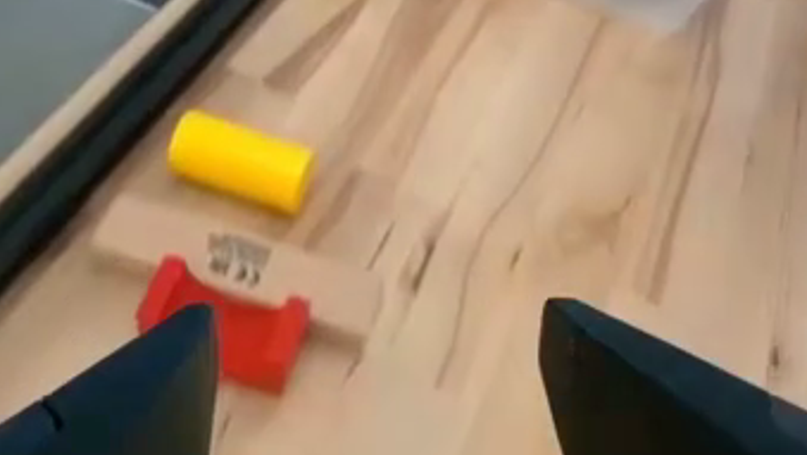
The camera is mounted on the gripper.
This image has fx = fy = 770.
**With pixel x increasing to the right, is the image centre's x minus the yellow cylinder at pixel (239,163)'s x-coordinate positive or negative?
[a] negative
[b] positive**
[b] positive

**In pixel coordinates where y counts downward from the top row, which of the pale bar or the yellow cylinder at pixel (239,163) has the smaller y value?
[a] the pale bar
[b] the yellow cylinder**
[b] the yellow cylinder

**In a coordinate system for this image where y increases upward, would the yellow cylinder at pixel (239,163) get a lower y value than the pale bar?
[a] no
[b] yes**
[a] no

